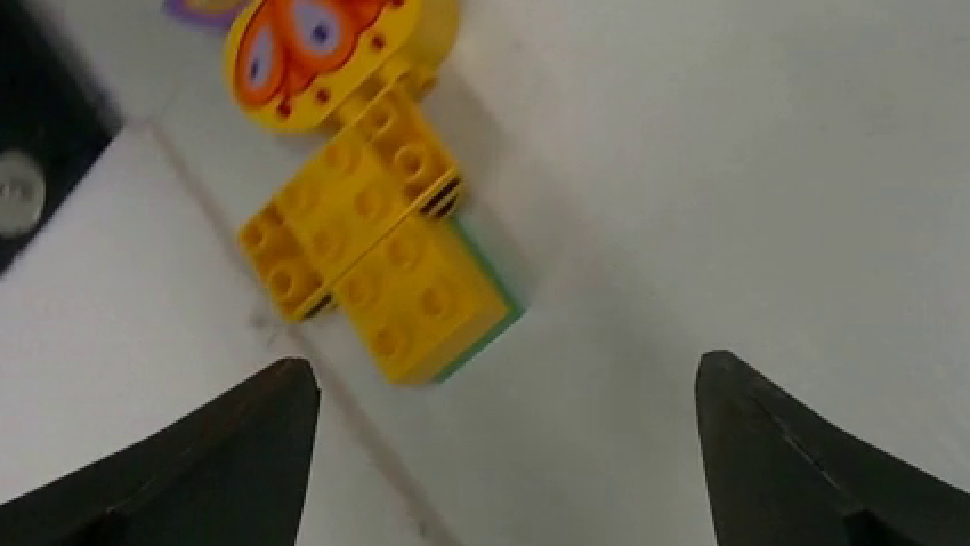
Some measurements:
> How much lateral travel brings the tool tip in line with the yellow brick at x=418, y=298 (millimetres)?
24 mm to the left to line up with the yellow brick at x=418, y=298.
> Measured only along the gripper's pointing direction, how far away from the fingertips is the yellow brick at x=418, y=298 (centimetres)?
The yellow brick at x=418, y=298: 5.6 cm.
